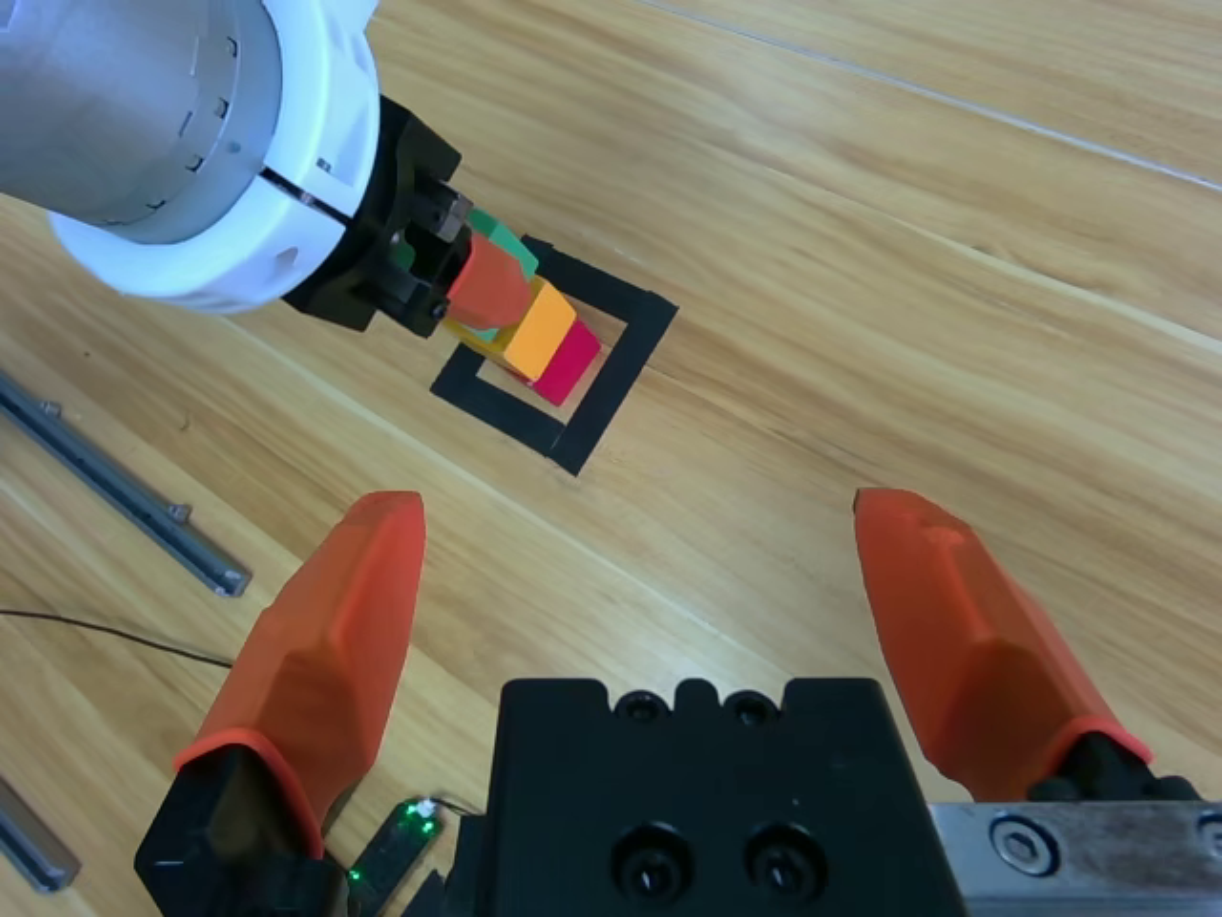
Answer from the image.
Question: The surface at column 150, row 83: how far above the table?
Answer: Measured up from the table, the surface at column 150, row 83 is at 26.3 cm.

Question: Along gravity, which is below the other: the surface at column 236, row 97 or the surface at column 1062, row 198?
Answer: Of the surface at column 236, row 97 and the surface at column 1062, row 198, the surface at column 1062, row 198 is lower.

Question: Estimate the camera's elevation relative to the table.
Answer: The camera is 35.8 cm above the table.

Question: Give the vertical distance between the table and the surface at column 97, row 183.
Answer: Measured up from the table, the surface at column 97, row 183 is at 25.7 cm.

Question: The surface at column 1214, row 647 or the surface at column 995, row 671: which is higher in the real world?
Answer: The one that's higher is the surface at column 995, row 671.

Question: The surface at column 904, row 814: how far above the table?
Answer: Relative to the table, the height of the surface at column 904, row 814 is 27.7 cm.

